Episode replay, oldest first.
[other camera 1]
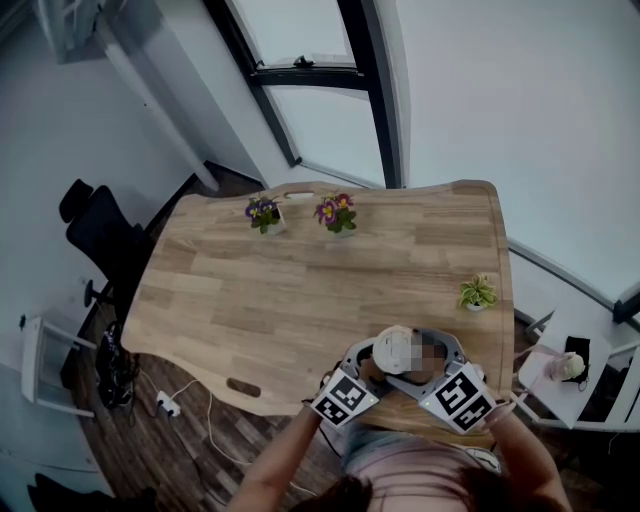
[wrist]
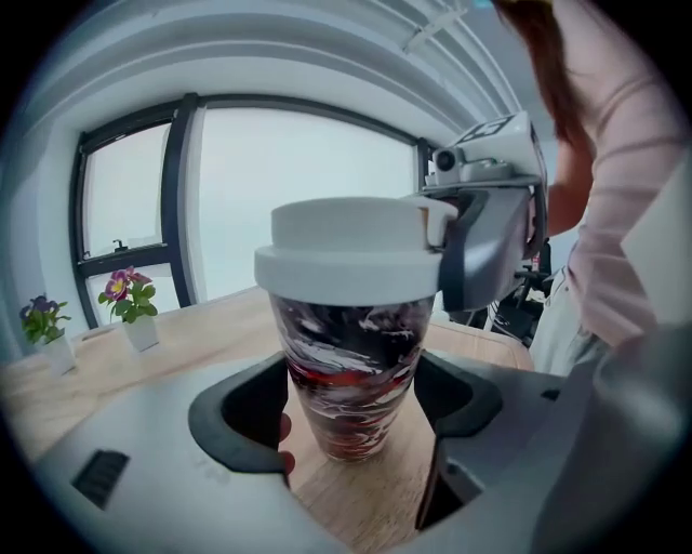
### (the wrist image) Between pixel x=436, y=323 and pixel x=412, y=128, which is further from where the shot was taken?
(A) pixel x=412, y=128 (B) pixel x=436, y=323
(A) pixel x=412, y=128

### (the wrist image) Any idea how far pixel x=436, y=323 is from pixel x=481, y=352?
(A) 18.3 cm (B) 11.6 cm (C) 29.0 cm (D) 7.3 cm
(B) 11.6 cm

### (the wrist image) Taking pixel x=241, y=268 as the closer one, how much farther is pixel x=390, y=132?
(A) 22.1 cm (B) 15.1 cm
(B) 15.1 cm

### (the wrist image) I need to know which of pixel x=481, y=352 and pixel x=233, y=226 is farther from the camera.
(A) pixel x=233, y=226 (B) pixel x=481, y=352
(A) pixel x=233, y=226

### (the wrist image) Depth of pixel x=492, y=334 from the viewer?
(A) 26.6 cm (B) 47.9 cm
(A) 26.6 cm

